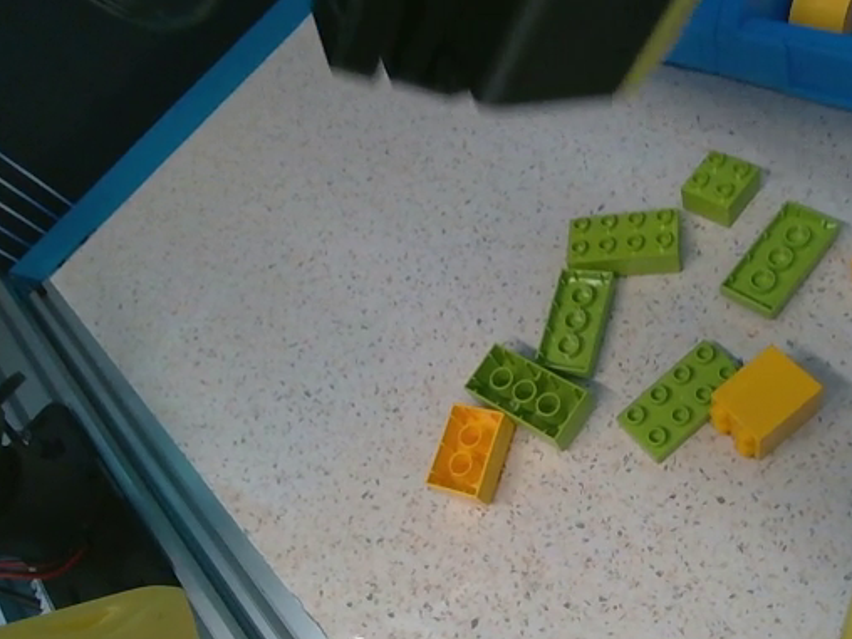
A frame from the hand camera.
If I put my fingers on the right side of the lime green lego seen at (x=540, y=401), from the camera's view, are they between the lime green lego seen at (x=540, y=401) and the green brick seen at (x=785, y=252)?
yes
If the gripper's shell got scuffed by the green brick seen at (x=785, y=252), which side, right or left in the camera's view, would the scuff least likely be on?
left
